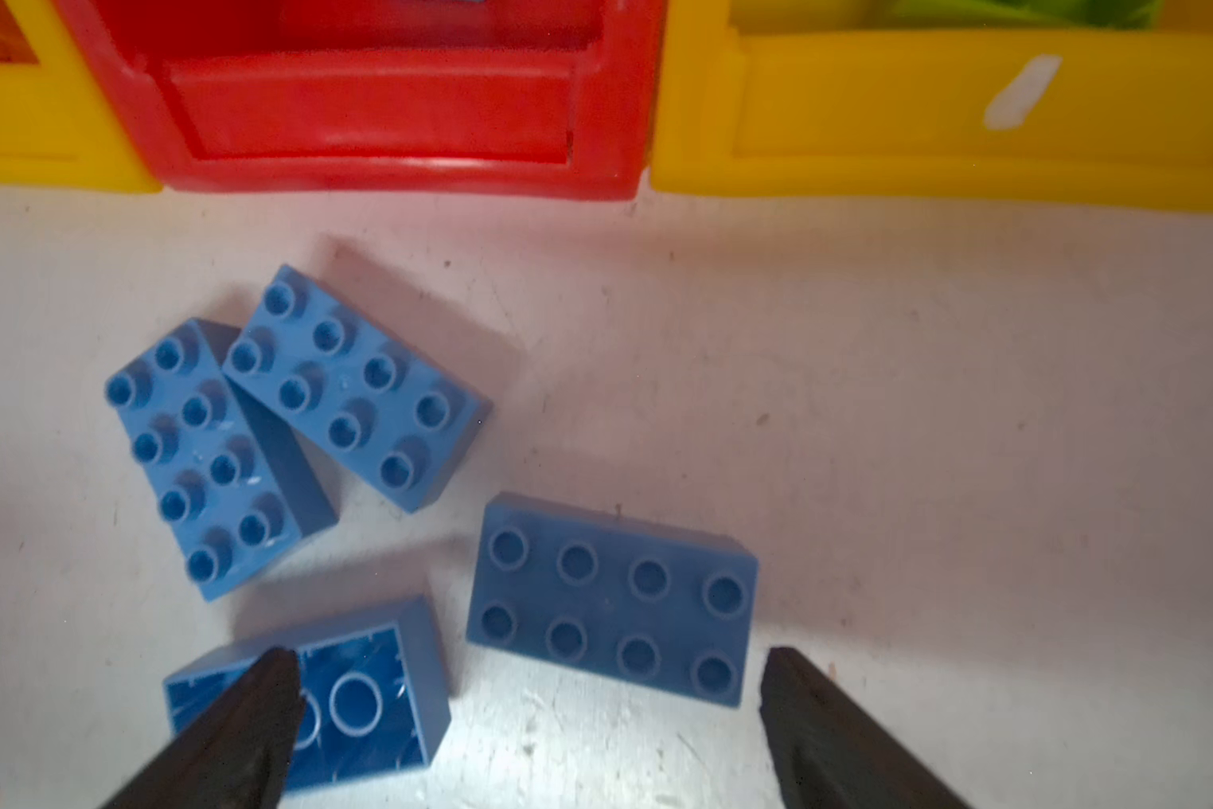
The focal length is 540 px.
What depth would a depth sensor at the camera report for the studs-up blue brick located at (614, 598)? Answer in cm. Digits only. 12.5
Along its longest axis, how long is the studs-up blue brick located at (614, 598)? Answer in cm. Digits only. 6.4
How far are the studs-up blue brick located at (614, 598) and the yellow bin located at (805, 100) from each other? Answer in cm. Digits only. 10.8
